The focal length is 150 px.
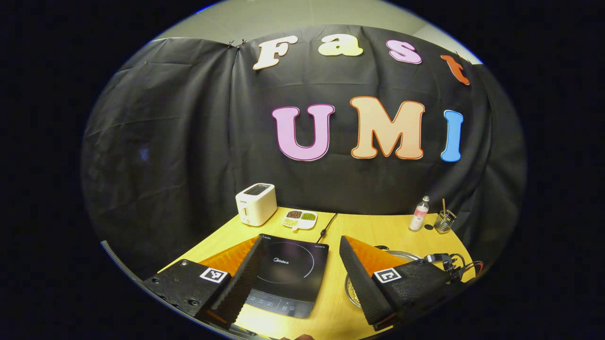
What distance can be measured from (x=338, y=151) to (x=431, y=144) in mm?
463

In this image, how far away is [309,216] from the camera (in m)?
0.668

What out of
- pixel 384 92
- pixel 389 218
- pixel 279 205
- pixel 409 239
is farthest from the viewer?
pixel 279 205

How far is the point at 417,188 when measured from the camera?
580 millimetres

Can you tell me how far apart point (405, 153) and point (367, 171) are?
20.3 cm

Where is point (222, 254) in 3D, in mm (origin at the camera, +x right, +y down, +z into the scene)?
(-66, 75, 93)

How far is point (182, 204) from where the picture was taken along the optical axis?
53.9cm

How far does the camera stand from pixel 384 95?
1.652 ft

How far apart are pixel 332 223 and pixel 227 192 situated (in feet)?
1.986

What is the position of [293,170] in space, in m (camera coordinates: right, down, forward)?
(-0.050, -0.017, 0.720)

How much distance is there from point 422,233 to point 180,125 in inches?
47.93

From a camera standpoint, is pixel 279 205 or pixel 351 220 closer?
pixel 351 220

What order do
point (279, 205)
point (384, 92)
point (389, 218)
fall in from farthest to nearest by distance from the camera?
point (279, 205), point (389, 218), point (384, 92)

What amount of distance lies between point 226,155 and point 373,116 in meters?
0.773

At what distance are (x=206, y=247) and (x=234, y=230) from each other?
0.539 ft

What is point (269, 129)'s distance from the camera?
27.47 inches

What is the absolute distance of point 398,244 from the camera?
43.2cm

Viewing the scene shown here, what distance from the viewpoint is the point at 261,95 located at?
656mm

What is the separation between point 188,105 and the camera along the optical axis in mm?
509

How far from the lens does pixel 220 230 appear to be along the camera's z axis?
1.801 ft

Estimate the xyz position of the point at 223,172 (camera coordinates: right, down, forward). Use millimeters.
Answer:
(-449, -11, 758)
